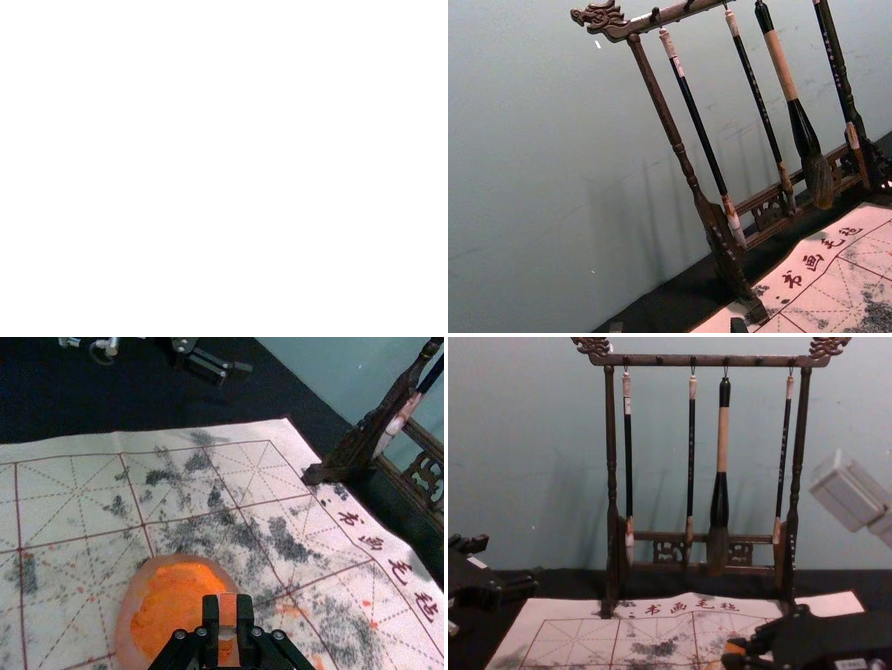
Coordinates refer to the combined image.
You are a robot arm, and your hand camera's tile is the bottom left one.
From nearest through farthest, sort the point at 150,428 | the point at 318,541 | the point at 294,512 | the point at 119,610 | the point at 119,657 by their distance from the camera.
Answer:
the point at 119,657
the point at 119,610
the point at 318,541
the point at 294,512
the point at 150,428

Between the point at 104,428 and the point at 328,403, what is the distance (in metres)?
0.366

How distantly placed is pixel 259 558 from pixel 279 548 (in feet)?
0.086

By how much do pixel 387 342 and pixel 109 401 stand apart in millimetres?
379

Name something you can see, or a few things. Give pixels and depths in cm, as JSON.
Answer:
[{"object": "block", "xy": [227, 611], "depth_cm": 15.0}]

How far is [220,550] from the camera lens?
0.938 feet

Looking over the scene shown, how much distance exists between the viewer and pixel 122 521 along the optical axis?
282mm

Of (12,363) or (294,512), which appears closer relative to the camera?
(294,512)

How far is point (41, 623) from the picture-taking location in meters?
0.210

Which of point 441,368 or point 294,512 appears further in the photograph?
point 294,512

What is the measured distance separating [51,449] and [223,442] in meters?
0.195

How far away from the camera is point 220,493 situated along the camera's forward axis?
33.4 centimetres

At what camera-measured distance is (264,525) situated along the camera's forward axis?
0.317m

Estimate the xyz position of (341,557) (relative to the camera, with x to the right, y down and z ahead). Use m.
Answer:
(0.114, 0.052, 0.307)

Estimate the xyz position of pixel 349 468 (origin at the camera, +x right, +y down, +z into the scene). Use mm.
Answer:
(150, -41, 376)

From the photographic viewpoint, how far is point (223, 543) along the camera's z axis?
0.291m

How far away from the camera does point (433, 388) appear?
0.394 meters

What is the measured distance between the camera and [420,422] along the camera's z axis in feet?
1.355
